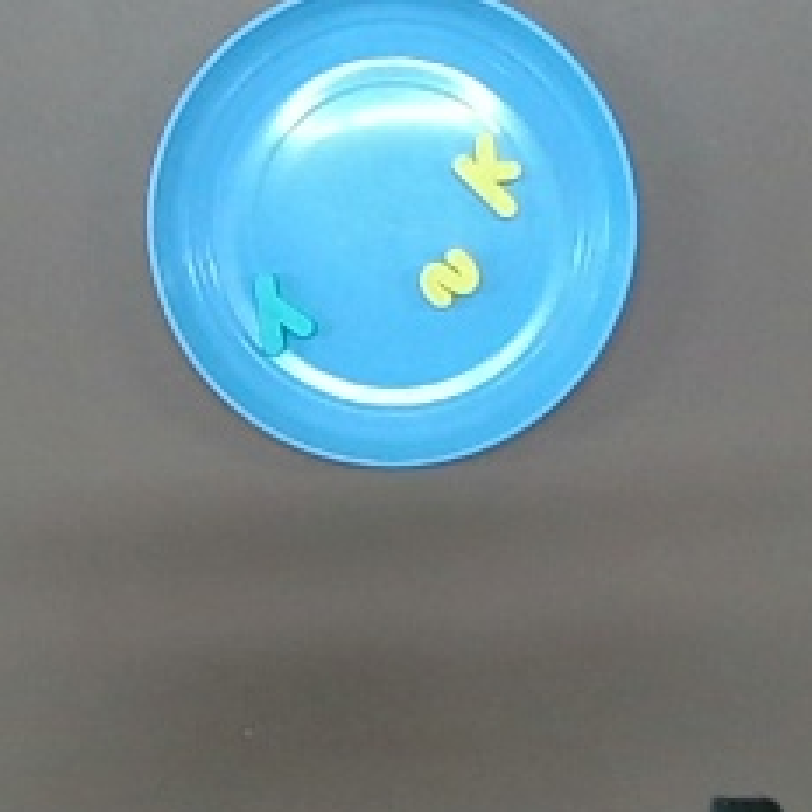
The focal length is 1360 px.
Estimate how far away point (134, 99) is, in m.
0.568
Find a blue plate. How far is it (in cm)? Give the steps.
Location: (393, 197)
Edges: (152, 220), (635, 220)
Size in pixels = 635 - 152 = 483 px
Real size ~ 19.6 cm
Distance from the camera = focal length * real size / size in pixels = 1360 * 19.6 / 483 = 55.2 cm
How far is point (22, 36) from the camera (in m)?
0.566
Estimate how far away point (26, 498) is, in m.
0.585
